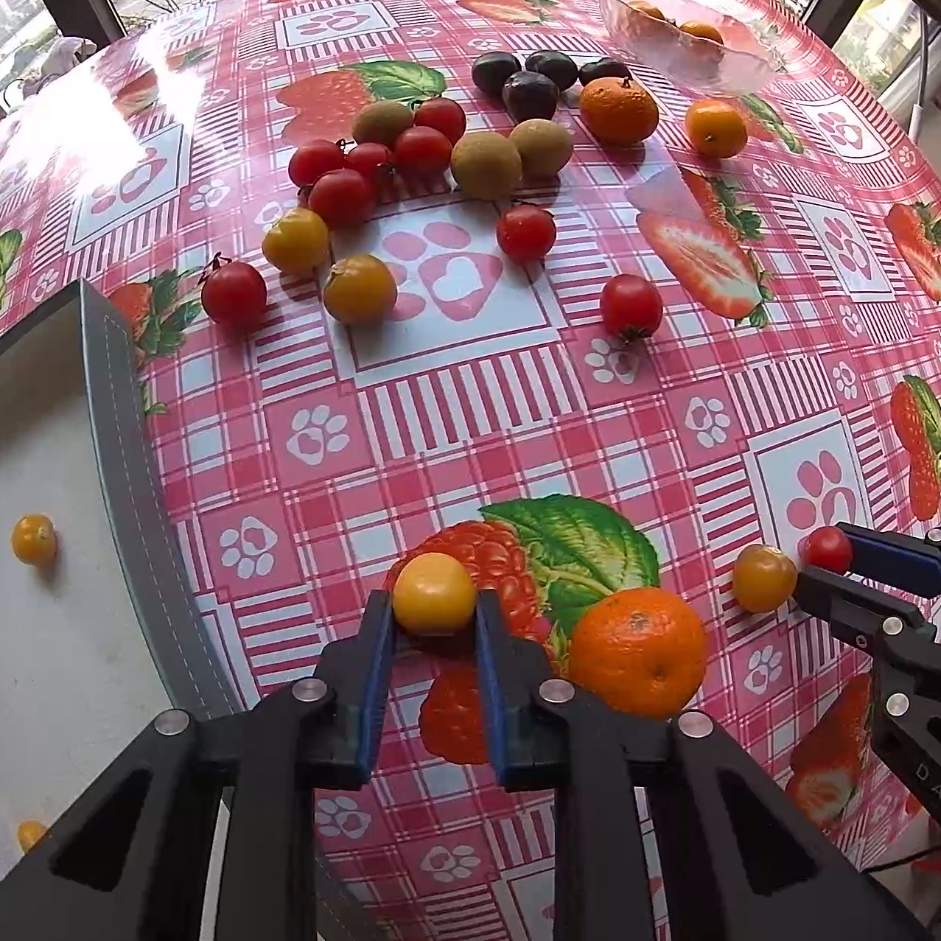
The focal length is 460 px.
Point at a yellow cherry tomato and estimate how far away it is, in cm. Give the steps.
Position in the image: (432, 589)
Edge pixels: (392, 593), (476, 593)
Span in pixels = 476 − 392 = 84 px
Real span ≈ 2.2 cm
Distance from the camera = focal length × real span / span in pixels = 460 × 2.2 / 84 = 12.0 cm
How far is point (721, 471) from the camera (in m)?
0.137
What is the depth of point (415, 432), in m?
0.138
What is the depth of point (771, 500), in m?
0.135
